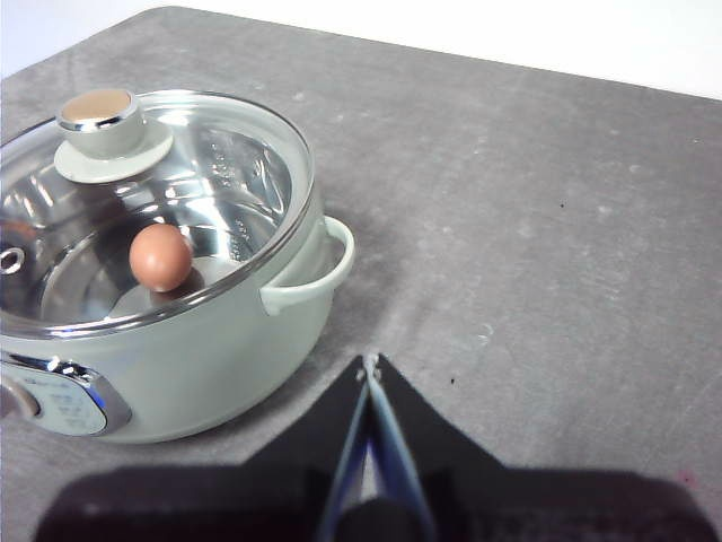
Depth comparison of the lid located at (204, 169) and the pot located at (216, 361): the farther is the lid.
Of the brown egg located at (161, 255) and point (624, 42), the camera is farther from point (624, 42).
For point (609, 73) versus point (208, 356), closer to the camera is point (208, 356).
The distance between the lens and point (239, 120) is 39.2 cm.
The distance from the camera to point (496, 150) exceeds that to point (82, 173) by 28.6 cm.
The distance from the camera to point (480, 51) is 74.2 cm.
